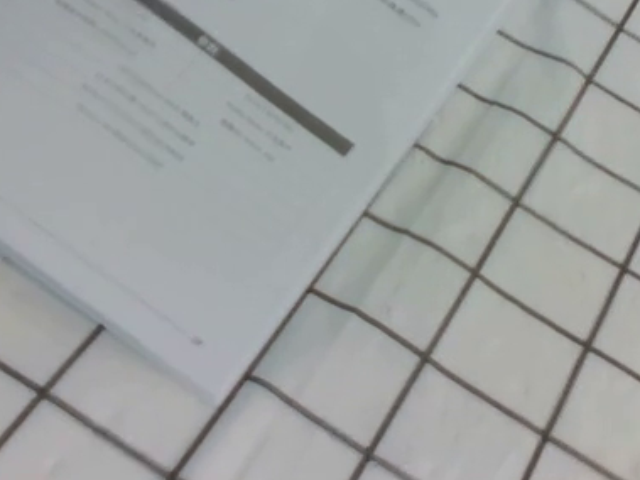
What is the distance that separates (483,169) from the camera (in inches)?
15.26

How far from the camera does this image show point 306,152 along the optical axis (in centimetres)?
36.8

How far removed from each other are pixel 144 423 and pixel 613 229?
0.192 m

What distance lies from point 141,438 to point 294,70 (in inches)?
5.89

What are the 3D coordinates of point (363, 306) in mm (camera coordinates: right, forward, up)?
(15, 348, -23)

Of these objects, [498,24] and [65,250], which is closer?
[65,250]

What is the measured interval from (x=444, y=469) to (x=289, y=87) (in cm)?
14.9

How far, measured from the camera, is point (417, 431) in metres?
0.332

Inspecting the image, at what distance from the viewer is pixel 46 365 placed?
1.036ft

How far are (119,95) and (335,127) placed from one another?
0.260 feet

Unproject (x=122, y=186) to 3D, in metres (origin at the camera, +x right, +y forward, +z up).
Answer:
(-0.066, 0.343, 0.018)

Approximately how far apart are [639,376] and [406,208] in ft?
0.331

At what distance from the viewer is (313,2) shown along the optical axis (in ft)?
1.312

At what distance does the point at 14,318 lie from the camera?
320 mm

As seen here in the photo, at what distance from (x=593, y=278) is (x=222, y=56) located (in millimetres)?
160

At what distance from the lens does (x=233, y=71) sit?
37.4 centimetres

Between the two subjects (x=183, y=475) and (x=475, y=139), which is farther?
(x=475, y=139)

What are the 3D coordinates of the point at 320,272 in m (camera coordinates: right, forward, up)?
(0.000, 0.350, -0.011)

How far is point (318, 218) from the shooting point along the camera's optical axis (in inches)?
14.07

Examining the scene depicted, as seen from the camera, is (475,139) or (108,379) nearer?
(108,379)

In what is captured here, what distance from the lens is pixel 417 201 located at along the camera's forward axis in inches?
14.71
